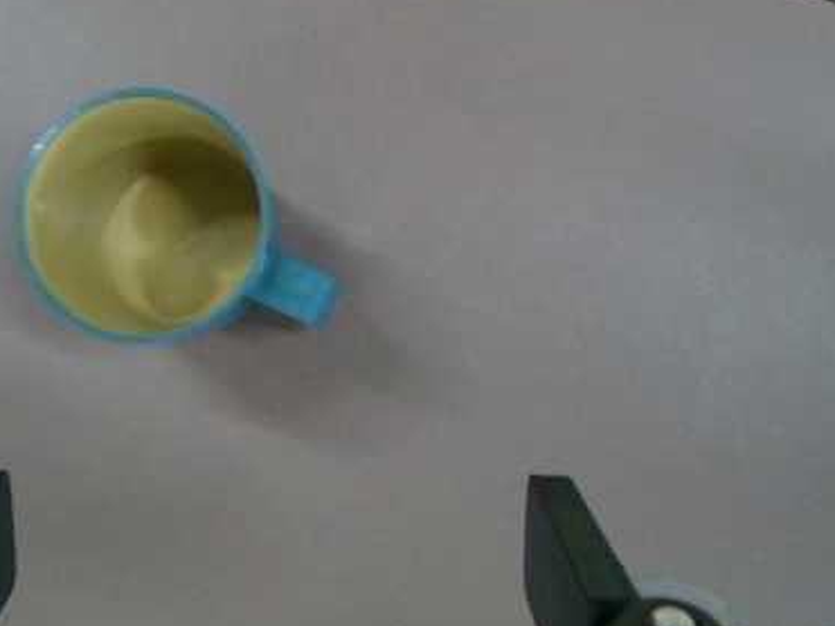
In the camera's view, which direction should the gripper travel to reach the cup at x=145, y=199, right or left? left
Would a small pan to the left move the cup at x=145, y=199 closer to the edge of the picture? no
